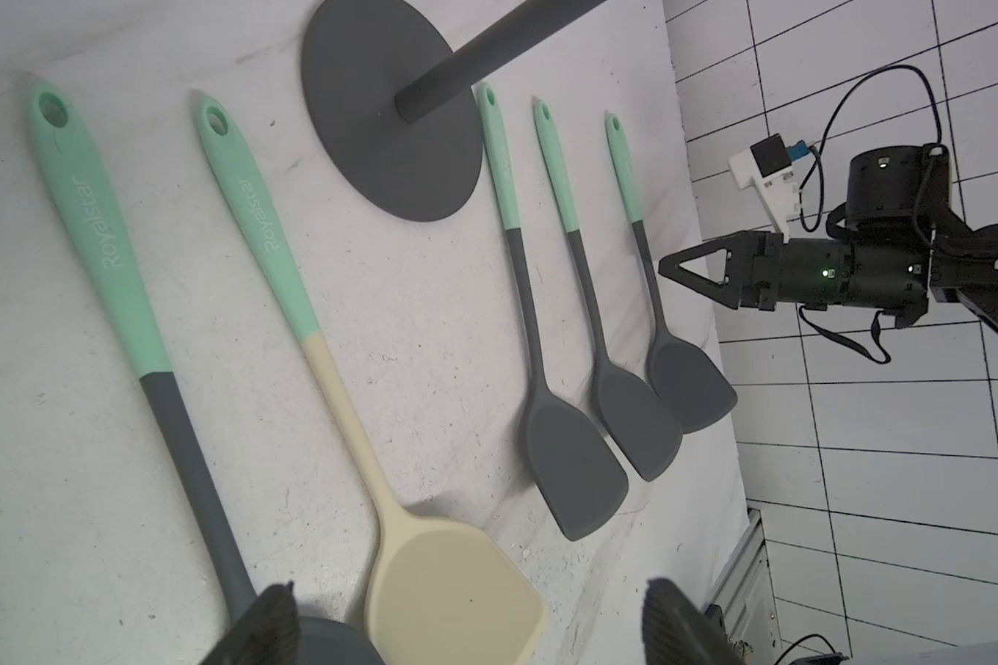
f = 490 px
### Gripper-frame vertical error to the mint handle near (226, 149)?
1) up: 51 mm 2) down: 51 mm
1) up: 51 mm

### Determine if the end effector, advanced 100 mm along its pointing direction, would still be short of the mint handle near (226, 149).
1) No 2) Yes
2) Yes

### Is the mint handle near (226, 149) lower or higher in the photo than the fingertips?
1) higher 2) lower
1) higher

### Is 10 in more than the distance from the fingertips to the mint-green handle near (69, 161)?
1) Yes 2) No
1) Yes

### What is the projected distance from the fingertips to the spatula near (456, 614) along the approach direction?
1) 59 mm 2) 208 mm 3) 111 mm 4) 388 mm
3) 111 mm

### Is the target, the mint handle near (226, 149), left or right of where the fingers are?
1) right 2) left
2) left

